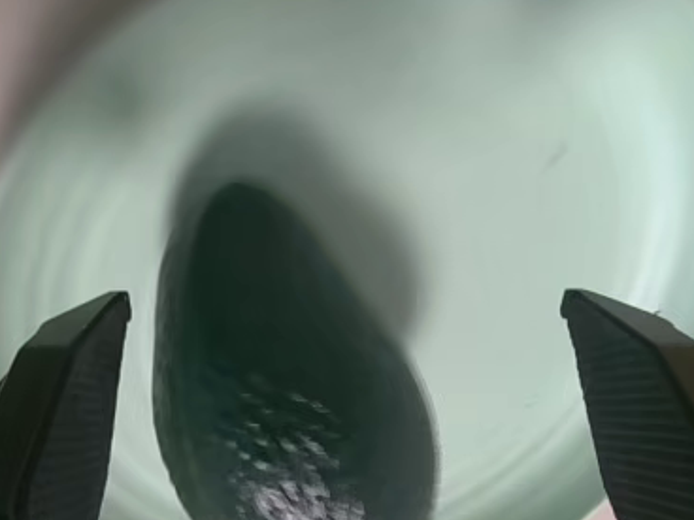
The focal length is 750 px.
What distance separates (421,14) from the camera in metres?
0.151

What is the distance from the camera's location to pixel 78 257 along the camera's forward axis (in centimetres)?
15.6

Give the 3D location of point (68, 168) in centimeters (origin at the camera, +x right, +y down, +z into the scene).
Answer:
(-5.6, -1.8, 14.6)

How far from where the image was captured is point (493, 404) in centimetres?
22.1

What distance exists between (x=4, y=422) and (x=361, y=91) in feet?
0.333

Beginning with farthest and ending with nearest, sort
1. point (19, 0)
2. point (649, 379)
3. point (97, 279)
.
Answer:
point (97, 279), point (19, 0), point (649, 379)

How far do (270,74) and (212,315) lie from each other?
5.1 centimetres

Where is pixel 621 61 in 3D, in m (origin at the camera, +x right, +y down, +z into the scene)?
(0.062, -0.045, 0.173)

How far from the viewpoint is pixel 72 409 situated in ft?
0.312

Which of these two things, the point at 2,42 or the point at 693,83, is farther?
the point at 693,83

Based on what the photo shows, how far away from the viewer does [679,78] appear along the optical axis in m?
0.178

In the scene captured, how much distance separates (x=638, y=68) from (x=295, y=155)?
81 mm

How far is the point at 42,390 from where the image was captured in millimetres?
91

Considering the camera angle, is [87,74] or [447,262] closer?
[87,74]

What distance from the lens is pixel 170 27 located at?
0.454 ft

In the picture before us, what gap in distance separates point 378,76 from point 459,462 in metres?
0.125

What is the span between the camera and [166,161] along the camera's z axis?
15.2cm

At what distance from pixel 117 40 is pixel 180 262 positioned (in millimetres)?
45

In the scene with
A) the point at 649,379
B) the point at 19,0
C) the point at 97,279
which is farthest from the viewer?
the point at 97,279

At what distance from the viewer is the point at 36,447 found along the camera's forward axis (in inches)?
3.26

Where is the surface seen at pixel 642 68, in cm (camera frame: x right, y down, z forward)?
(6.7, -4.4, 17.5)

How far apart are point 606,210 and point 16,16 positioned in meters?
0.147

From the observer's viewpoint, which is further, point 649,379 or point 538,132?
point 538,132
